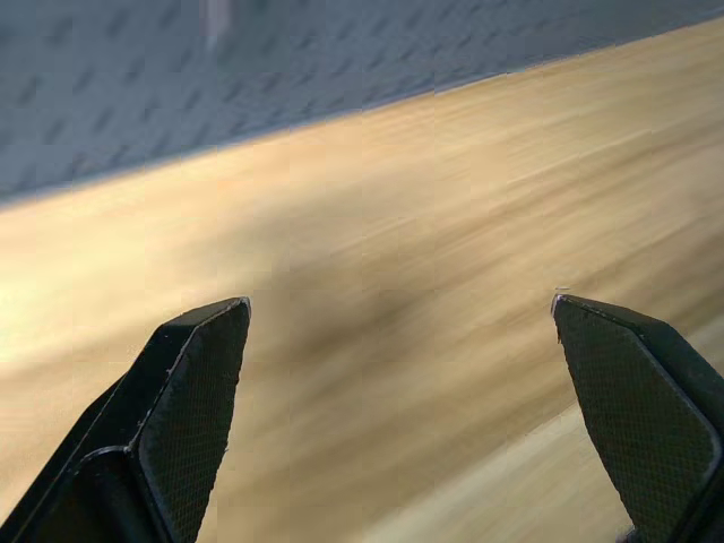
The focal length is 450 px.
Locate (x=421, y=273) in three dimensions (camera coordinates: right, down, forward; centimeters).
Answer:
(3.7, -0.1, 26.9)

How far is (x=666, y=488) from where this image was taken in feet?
0.22

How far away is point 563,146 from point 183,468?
1.163ft

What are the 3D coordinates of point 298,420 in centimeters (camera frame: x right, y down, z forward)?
(-3.0, 7.3, 22.2)

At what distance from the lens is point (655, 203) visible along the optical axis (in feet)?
1.06

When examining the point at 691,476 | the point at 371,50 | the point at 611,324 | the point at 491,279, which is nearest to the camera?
the point at 691,476

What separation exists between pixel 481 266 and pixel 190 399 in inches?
9.12

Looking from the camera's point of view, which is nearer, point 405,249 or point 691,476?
point 691,476

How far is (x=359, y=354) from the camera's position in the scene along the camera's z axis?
9.49 inches

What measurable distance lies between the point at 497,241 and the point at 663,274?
11.4 centimetres

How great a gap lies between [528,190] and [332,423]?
21.1 centimetres

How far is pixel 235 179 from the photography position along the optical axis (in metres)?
0.29

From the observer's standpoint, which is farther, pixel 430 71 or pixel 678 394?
pixel 430 71

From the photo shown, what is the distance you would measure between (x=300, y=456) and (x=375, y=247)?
126 mm

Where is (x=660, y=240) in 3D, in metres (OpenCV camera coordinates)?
(0.209, -0.024, 0.304)

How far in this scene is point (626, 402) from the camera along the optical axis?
7.6 cm

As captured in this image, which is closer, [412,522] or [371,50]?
[412,522]

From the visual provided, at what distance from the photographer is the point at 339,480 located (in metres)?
0.21

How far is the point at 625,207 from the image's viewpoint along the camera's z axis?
1.037 feet

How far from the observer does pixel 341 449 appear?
0.22 metres

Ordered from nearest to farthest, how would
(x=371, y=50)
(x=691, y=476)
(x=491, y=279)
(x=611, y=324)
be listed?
1. (x=691, y=476)
2. (x=611, y=324)
3. (x=491, y=279)
4. (x=371, y=50)

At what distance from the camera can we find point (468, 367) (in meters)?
0.24

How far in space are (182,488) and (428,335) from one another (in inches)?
7.66
